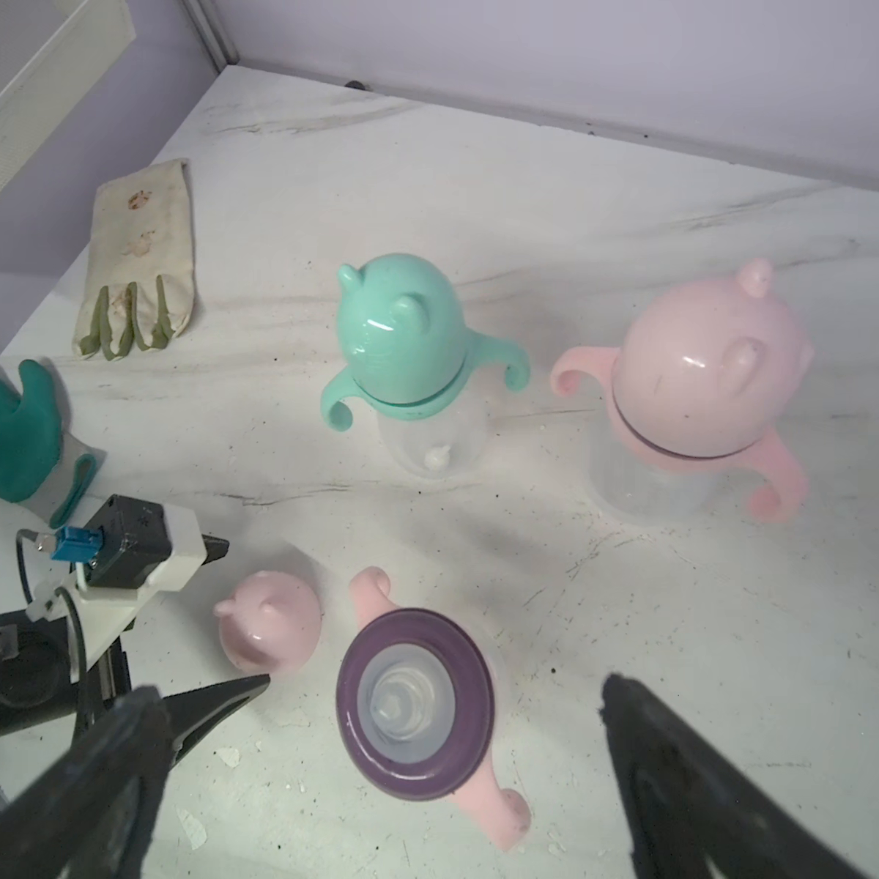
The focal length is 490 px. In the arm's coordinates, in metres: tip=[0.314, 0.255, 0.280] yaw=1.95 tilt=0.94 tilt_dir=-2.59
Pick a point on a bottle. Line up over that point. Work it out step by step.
Bottle: pixel (412, 724)
Where the gripper would land: (448, 699)
Offset right in the image ≈ -0.014 m
Offset up in the image ≈ -0.008 m
Image right, in the arm's axes = (cos(yaw), sin(yaw)) = (cos(1.95), sin(1.95)) = (-0.370, 0.929)
Image up, in the arm's axes = (-sin(yaw), cos(yaw)) = (-0.929, -0.370)
Move = offset right × image right + offset up × image up = -0.014 × (-0.370, 0.929) + (-0.008) × (-0.929, -0.370) = (0.013, -0.010) m
New position = tip + move = (0.314, 0.255) + (0.013, -0.010) = (0.327, 0.245) m
Distance to move = √(0.013² + (-0.010)²) = 0.016 m
Lined up to begin with (within 0.02 m)? 0.016 < 0.02, so yes
